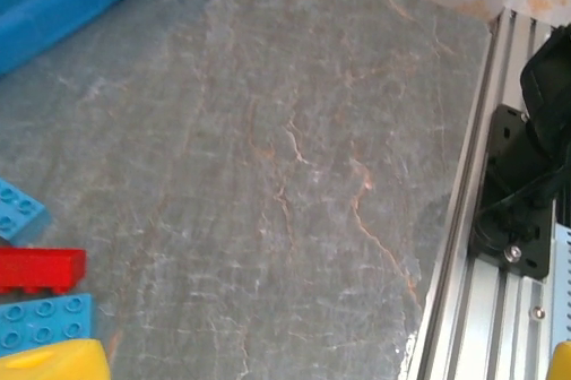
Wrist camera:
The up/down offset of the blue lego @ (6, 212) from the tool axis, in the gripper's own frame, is 6.7 cm down.
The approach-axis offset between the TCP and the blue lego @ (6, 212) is 19.0 cm.
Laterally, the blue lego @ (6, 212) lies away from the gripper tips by 21.7 cm left.
